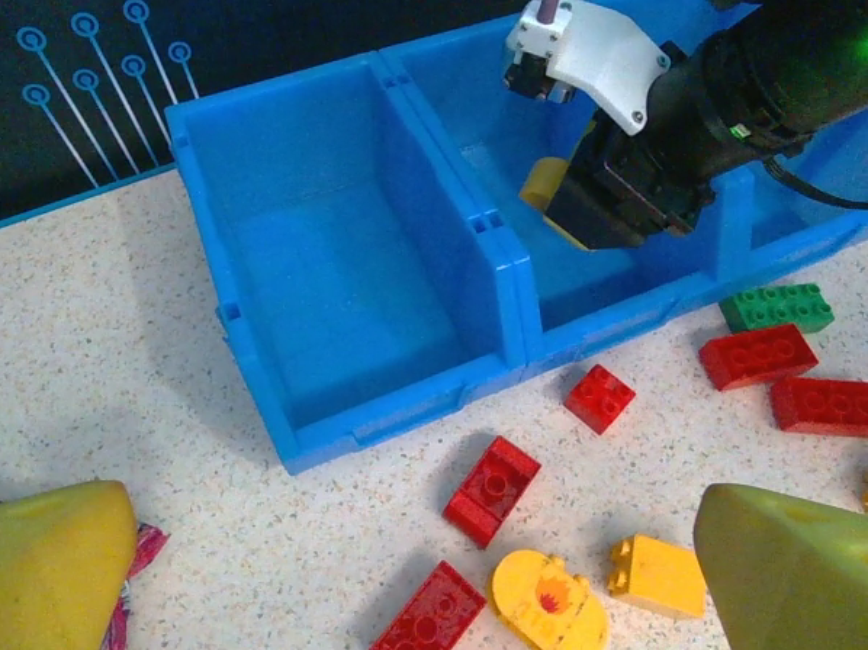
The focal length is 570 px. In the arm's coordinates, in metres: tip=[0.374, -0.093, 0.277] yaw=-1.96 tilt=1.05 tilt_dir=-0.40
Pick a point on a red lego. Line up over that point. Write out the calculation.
Red lego: at (505, 470)
Spot straight below the gripper: (408, 622)
Error right in the image ≈ 0.059 m
Error up in the image ≈ 0.083 m
Image right, in the arm's axes = (cos(yaw), sin(yaw)) = (cos(-1.96), sin(-1.96)) = (-0.379, -0.925)
Image up, in the arm's axes = (-sin(yaw), cos(yaw)) = (0.925, -0.379)
Move = error right × image right + error up × image up = 0.059 × (-0.379, -0.925) + 0.083 × (0.925, -0.379) = (0.054, -0.086) m
Goal = tip + move = (0.374, -0.093) + (0.054, -0.086) = (0.428, -0.179) m
Distance to move = √(0.054² + (-0.086)²) = 0.102 m
Lined up before the move (within 0.02 m)? 0.102 ≥ 0.02, so no
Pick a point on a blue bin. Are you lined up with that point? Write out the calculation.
Blue bin: at (363, 279)
Spot straight below the gripper: (408, 622)
Error right in the image ≈ -0.035 m
Error up in the image ≈ 0.231 m
Image right, in the arm's axes = (cos(yaw), sin(yaw)) = (cos(-1.96), sin(-1.96)) = (-0.379, -0.925)
Image up, in the arm's axes = (-sin(yaw), cos(yaw)) = (0.925, -0.379)
Move = error right × image right + error up × image up = -0.035 × (-0.379, -0.925) + 0.231 × (0.925, -0.379) = (0.227, -0.055) m
Goal = tip + move = (0.374, -0.093) + (0.227, -0.055) = (0.601, -0.148) m
Distance to move = √(0.227² + (-0.055)²) = 0.234 m
Lined up (within 0.02 m)? 0.234 ≥ 0.02, so no
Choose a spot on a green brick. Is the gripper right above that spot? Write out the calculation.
Green brick: at (772, 306)
Spot straight below the gripper: (408, 622)
Error right in the image ≈ 0.256 m
Error up in the image ≈ 0.197 m
Image right, in the arm's axes = (cos(yaw), sin(yaw)) = (cos(-1.96), sin(-1.96)) = (-0.379, -0.925)
Image up, in the arm's axes = (-sin(yaw), cos(yaw)) = (0.925, -0.379)
Move = error right × image right + error up × image up = 0.256 × (-0.379, -0.925) + 0.197 × (0.925, -0.379) = (0.085, -0.311) m
Goal = tip + move = (0.374, -0.093) + (0.085, -0.311) = (0.459, -0.404) m
Distance to move = √(0.085² + (-0.311)²) = 0.322 m
Lined up (within 0.02 m)? 0.322 ≥ 0.02, so no
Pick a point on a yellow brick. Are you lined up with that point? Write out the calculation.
Yellow brick: at (656, 576)
Spot straight below the gripper: (408, 622)
Error right in the image ≈ 0.132 m
Error up in the image ≈ 0.022 m
Image right, in the arm's axes = (cos(yaw), sin(yaw)) = (cos(-1.96), sin(-1.96)) = (-0.379, -0.925)
Image up, in the arm's axes = (-sin(yaw), cos(yaw)) = (0.925, -0.379)
Move = error right × image right + error up × image up = 0.132 × (-0.379, -0.925) + 0.022 × (0.925, -0.379) = (-0.030, -0.130) m
Goal = tip + move = (0.374, -0.093) + (-0.030, -0.130) = (0.344, -0.223) m
Distance to move = √((-0.030)² + (-0.130)²) = 0.133 m
Lined up (within 0.02 m)? 0.133 ≥ 0.02, so no
